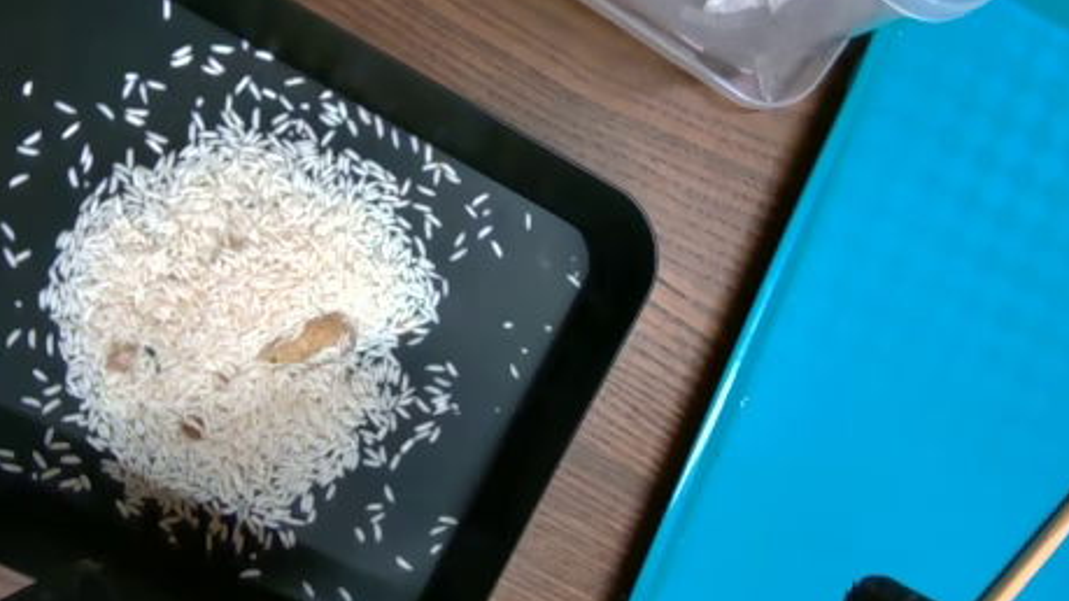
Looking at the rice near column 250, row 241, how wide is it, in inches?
4.8 in
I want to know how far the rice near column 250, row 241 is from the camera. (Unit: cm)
25.0 cm
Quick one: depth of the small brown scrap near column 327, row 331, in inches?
10.0 in
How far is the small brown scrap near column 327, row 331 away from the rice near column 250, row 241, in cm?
3.9 cm
